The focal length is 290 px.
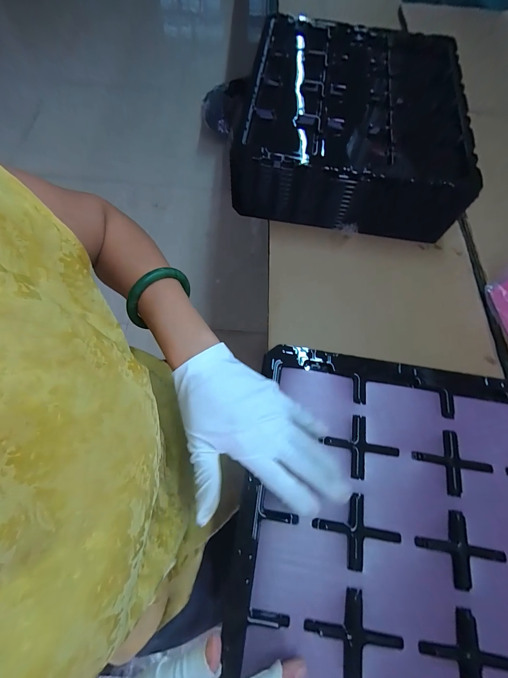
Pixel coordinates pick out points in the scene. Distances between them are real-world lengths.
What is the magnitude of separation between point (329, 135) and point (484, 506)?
20.56 inches

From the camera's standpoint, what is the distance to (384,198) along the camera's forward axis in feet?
1.362

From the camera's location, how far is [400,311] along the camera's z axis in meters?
0.437

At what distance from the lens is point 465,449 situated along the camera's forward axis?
32.8 centimetres

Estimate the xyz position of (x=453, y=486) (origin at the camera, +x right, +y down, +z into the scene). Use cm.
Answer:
(21.7, 16.0, 31.2)

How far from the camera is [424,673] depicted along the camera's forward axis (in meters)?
0.256

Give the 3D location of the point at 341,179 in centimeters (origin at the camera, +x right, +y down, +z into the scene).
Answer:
(12.1, -22.1, 39.8)

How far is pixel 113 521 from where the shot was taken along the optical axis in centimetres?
20.0

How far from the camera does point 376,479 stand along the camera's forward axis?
316mm

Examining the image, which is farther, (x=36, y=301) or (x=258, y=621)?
(x=258, y=621)

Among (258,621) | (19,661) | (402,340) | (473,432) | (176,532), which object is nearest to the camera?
(19,661)

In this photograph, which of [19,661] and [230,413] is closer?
[19,661]

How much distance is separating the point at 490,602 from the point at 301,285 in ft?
1.339

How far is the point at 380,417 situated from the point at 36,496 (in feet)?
1.068

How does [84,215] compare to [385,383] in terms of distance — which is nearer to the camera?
[84,215]

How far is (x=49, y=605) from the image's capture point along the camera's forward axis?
0.538 ft

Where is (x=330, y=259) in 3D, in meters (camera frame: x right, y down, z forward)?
(0.124, -0.128, 0.463)

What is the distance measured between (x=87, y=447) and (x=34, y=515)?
0.042m

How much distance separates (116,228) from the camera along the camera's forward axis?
0.322 meters

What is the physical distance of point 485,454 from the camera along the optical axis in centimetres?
32.7

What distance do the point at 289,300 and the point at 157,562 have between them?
351 mm

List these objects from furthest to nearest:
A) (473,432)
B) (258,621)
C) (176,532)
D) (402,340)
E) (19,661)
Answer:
1. (402,340)
2. (473,432)
3. (176,532)
4. (258,621)
5. (19,661)

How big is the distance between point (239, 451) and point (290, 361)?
0.431ft
